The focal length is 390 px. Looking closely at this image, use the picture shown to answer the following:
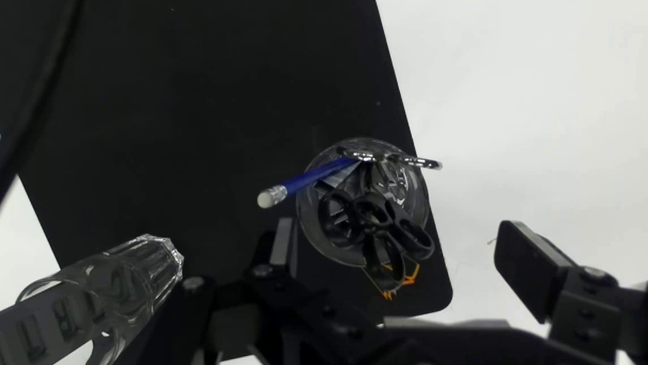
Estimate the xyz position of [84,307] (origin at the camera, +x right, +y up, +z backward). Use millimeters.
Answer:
(-185, -96, -296)

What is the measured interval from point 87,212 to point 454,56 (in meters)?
0.372

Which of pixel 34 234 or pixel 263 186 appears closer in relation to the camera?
pixel 263 186

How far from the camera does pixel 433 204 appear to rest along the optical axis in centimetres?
34.8

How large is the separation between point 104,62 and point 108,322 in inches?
8.98

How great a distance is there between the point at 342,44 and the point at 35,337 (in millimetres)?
316

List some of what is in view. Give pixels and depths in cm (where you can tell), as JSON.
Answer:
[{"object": "blue pencil", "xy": [309, 178]}, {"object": "grey lettered strip", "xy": [38, 329], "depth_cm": 26.4}, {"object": "scissors", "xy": [382, 261]}, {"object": "clear glass cup", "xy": [310, 233]}]

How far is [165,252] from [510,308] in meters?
0.328

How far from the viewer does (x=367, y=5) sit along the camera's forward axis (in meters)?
0.322

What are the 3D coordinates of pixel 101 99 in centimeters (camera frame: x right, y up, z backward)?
(-20.7, 7.7, -35.7)

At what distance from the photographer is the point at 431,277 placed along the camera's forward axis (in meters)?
0.361

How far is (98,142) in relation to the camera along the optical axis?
1.200 feet

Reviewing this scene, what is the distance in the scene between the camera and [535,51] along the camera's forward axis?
1.040ft

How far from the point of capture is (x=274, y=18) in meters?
0.330

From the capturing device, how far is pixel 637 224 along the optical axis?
13.19 inches

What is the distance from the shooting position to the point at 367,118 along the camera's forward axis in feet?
1.112

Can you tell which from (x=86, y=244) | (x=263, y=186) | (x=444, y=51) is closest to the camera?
(x=444, y=51)

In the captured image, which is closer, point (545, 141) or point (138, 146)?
point (545, 141)
